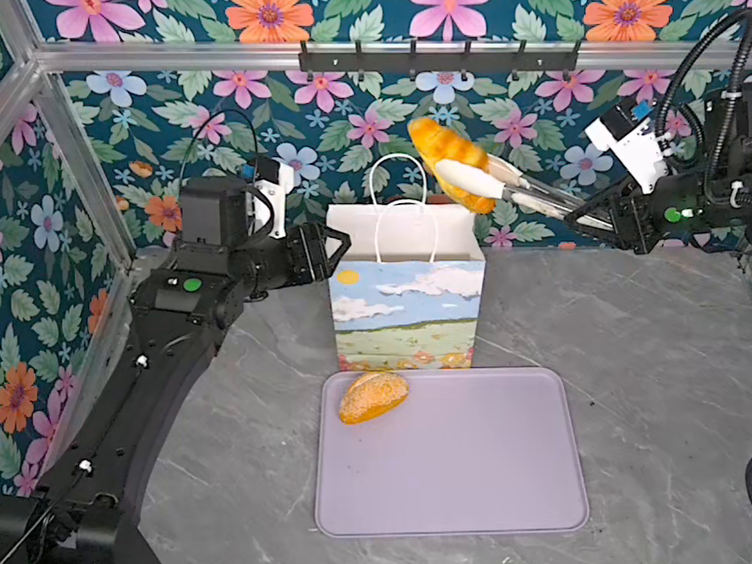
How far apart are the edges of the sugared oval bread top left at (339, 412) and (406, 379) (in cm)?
11.4
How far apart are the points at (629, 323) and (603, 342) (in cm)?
6.5
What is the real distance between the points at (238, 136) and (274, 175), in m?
0.40
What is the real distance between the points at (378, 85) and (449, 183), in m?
0.31
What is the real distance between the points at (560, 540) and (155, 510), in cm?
56.9
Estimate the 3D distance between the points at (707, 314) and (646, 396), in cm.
22.1
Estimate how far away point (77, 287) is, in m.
1.13
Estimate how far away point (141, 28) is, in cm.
93.3
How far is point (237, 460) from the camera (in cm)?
97.5
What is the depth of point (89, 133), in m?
1.07
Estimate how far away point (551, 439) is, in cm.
102.2
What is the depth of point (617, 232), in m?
0.68
